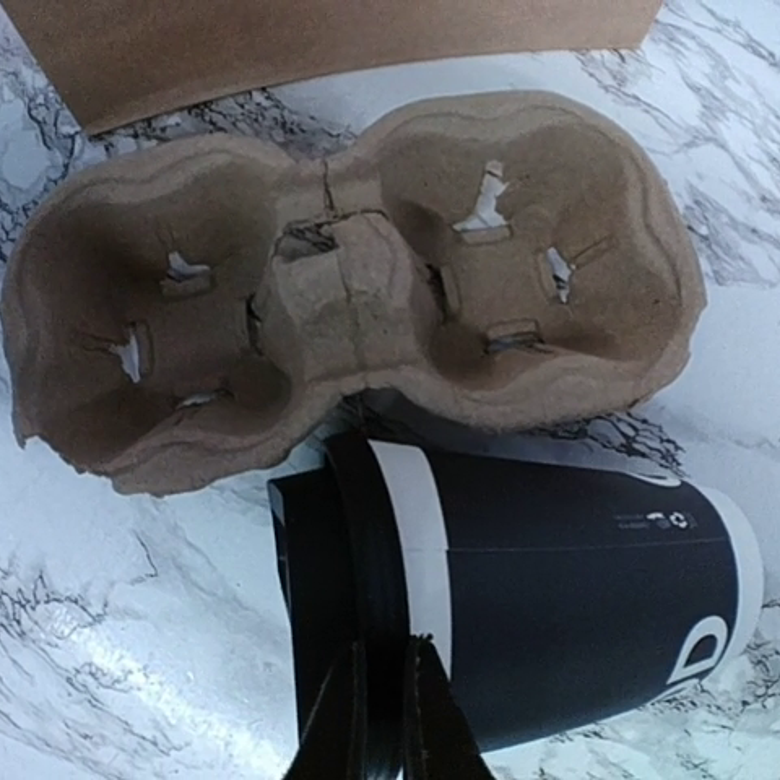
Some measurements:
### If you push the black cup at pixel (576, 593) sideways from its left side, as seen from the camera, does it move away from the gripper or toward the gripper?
away from the gripper

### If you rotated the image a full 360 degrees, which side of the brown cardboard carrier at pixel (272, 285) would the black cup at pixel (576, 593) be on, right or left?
right

